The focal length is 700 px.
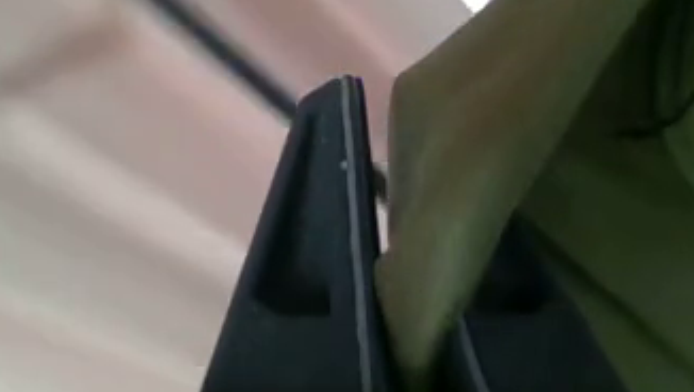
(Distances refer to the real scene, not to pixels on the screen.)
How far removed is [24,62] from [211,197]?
26.0cm

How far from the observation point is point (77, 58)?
2.192 feet

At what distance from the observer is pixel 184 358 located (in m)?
1.064

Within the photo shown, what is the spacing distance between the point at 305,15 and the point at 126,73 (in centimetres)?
19.5

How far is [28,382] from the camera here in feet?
3.327

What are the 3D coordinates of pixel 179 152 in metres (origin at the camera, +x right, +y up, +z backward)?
(-0.187, 0.049, -0.771)

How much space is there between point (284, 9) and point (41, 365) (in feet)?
2.078

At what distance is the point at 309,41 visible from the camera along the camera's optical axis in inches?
29.22

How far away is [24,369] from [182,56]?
55.0cm

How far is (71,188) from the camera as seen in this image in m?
0.808

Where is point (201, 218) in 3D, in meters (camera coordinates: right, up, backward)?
(-0.171, -0.025, -0.816)

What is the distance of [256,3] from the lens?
27.01 inches

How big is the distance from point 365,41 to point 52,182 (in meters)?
0.393

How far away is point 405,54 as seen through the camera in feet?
2.607

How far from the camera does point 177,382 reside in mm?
1103

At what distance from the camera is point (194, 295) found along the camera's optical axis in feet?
3.231

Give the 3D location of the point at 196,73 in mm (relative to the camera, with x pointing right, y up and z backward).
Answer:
(-164, 133, -746)
